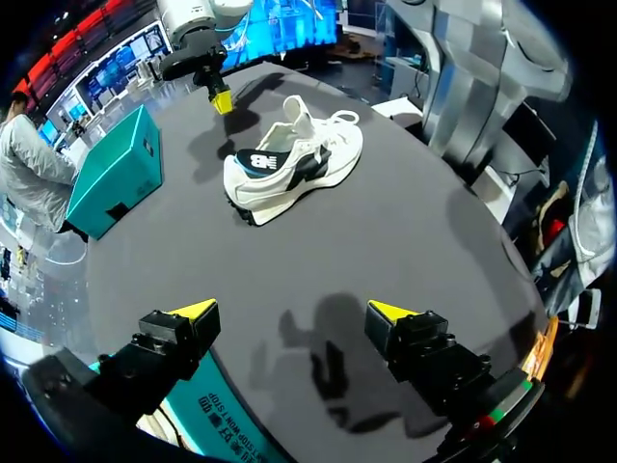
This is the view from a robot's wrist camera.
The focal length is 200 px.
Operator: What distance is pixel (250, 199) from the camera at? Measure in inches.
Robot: 11.7
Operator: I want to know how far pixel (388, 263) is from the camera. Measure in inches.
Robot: 11.7
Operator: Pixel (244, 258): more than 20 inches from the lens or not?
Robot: no
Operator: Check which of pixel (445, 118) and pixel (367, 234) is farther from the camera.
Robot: pixel (445, 118)
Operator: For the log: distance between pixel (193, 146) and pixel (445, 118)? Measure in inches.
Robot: 32.7
